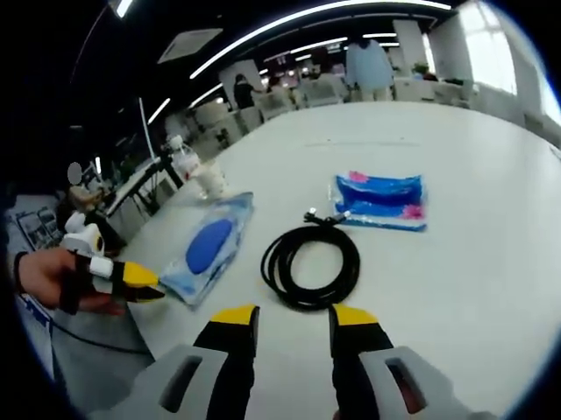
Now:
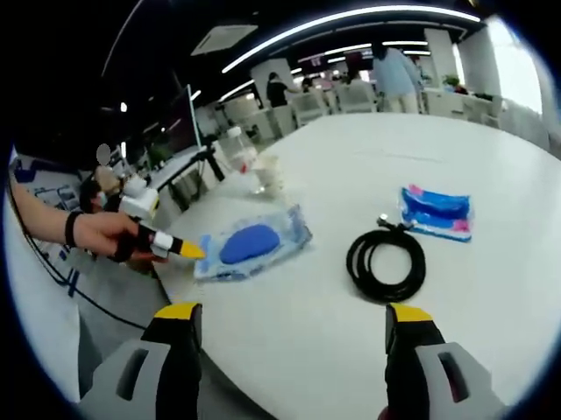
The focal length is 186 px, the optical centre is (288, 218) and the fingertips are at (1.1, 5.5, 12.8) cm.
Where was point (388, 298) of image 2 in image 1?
[308, 306]
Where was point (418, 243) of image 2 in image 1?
[350, 238]
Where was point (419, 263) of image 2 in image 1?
[350, 263]
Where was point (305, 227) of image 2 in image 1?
[237, 232]
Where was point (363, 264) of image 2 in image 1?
[282, 267]
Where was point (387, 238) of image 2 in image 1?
[314, 235]
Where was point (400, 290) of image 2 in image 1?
[325, 295]
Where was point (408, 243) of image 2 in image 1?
[339, 239]
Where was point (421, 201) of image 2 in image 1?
[359, 189]
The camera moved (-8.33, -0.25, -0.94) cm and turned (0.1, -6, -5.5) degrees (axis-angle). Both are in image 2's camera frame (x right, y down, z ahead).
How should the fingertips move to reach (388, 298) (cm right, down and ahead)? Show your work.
Same point in image 1: (308, 306)
Lens distortion: too large to triangulate
Estimated depth ≈ 17.1 cm
Right of the camera ≈ 11.1 cm
Down from the camera ≈ 8.9 cm
From the fingertips = (right, down, depth) - fingertips = (11.1, 8.9, 17.1) - (1.1, 5.5, 12.8) = (10.0, 3.4, 4.3) cm
Would closing now pinch that exact spot? no
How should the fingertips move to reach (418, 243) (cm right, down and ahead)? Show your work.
Same point in image 1: (350, 238)
Lens distortion: too large to triangulate
Estimated depth ≈ 20.0 cm
Right of the camera ≈ 17.1 cm
Down from the camera ≈ 3.3 cm
From the fingertips = (right, down, depth) - fingertips = (17.1, 3.3, 20.0) - (1.1, 5.5, 12.8) = (16.0, -2.2, 7.2) cm
Would closing now pinch that exact spot? no
